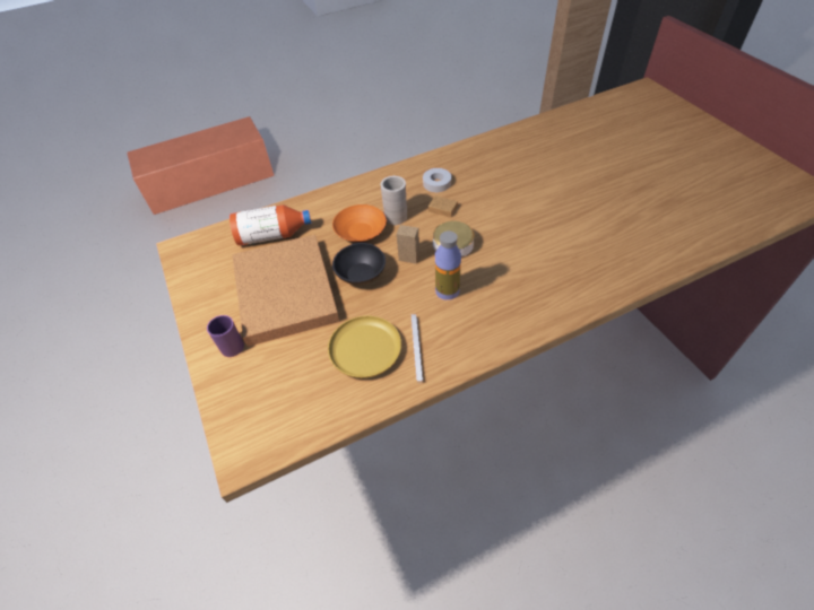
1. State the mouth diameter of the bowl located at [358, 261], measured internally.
10 centimeters
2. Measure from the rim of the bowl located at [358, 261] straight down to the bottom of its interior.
3 centimeters
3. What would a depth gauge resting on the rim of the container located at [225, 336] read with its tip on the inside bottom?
6 centimeters
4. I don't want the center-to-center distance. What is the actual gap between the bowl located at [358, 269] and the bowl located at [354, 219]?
2 centimeters
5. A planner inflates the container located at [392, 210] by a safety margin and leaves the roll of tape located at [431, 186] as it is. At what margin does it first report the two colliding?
9 centimeters
